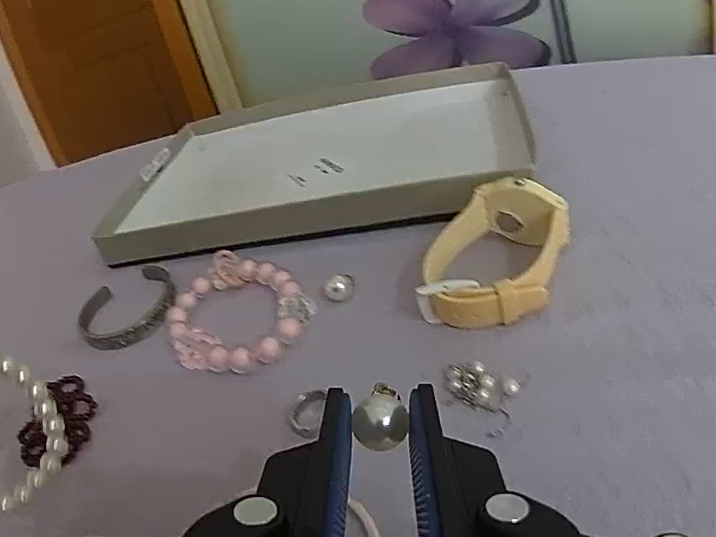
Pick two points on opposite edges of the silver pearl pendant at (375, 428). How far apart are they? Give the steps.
True size ≈ 1.4 cm
Endpoints: (361, 444), (400, 401)
Size in the image = sqrt((400 - 361)^2 + (444 - 401)^2) = 58 px
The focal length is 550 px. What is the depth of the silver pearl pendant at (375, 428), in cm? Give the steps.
Distance from the camera = focal length * true size / size in the image = 550 * 1.4 / 58 = 13.3 cm
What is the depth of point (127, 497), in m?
0.20
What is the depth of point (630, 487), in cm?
16.1
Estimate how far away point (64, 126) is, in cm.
161.0
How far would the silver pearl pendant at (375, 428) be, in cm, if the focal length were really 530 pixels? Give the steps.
Distance from the camera = focal length * true size / size in the image = 530 * 1.4 / 58 = 12.8 cm
